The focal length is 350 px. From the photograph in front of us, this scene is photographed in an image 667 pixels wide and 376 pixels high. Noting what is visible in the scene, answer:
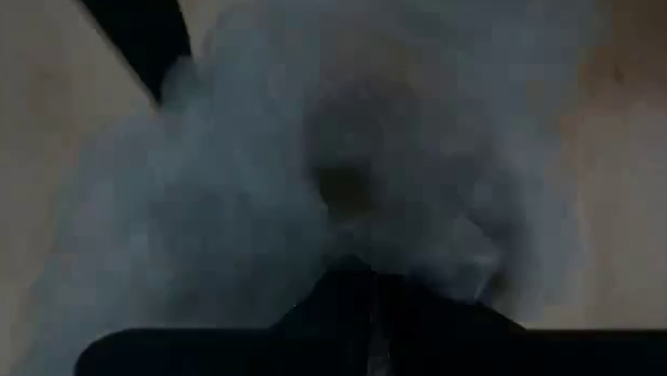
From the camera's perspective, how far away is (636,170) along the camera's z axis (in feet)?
0.550

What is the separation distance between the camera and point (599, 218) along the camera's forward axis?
170mm

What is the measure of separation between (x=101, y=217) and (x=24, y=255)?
1.80 inches

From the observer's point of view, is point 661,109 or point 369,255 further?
point 661,109

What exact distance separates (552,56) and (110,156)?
21.4 centimetres

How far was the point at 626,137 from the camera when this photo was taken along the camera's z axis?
16.6cm

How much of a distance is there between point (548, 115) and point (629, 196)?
58 mm

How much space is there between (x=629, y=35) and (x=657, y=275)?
11.9 centimetres

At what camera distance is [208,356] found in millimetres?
35

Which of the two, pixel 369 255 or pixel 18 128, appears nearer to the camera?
pixel 369 255

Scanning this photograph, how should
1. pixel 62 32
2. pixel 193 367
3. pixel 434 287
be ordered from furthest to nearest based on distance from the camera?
pixel 62 32 > pixel 434 287 > pixel 193 367

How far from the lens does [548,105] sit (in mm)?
165

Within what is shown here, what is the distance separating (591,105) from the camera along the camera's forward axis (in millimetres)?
165

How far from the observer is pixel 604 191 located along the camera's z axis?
0.169 meters

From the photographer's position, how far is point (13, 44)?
0.159 m

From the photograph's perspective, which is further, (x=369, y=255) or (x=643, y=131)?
(x=643, y=131)

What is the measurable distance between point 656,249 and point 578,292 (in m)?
0.045

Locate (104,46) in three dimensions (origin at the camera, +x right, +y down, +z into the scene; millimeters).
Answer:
(-105, -65, 160)

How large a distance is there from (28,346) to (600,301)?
0.932ft

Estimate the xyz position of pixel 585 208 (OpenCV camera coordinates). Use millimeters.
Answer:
(124, 10, 169)

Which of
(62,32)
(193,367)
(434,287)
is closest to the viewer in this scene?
(193,367)

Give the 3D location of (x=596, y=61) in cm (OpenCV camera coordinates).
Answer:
(12.5, -6.0, 16.3)

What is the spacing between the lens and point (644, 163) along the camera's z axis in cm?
16.7
